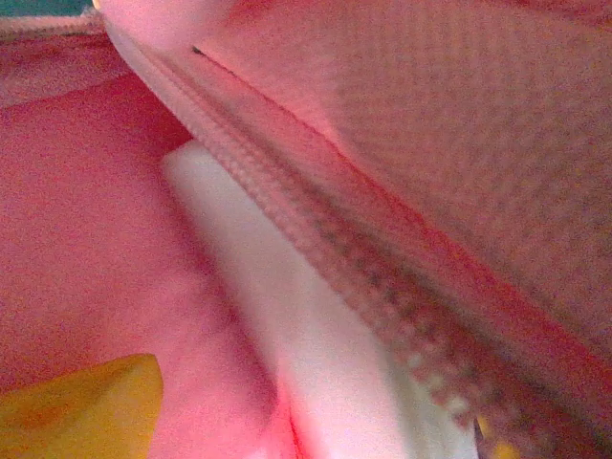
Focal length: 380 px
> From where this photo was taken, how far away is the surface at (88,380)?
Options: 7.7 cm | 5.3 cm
7.7 cm
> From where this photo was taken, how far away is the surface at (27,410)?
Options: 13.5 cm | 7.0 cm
7.0 cm
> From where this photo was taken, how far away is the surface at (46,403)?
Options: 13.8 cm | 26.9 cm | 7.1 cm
7.1 cm
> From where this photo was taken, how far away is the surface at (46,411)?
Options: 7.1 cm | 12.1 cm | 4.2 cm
7.1 cm
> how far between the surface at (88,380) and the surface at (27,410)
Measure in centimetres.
1.1 cm
